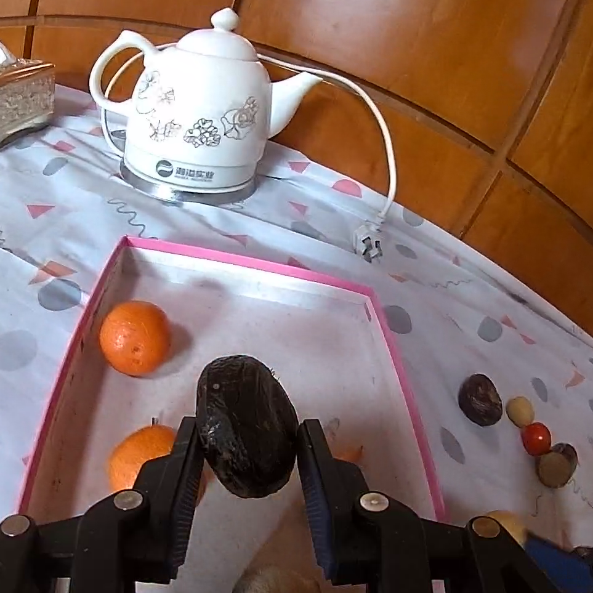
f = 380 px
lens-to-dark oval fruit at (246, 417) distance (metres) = 0.10
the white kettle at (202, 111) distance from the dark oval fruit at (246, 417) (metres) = 0.29
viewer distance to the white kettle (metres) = 0.29
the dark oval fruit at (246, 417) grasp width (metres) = 0.03
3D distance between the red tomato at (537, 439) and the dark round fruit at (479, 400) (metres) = 0.08
